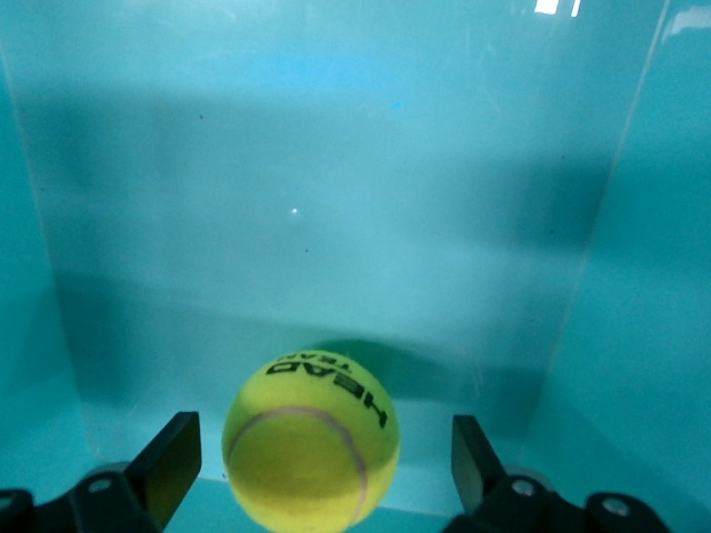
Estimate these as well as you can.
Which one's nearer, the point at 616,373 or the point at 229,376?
the point at 616,373
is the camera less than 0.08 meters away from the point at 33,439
no
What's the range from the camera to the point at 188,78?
about 0.146 meters
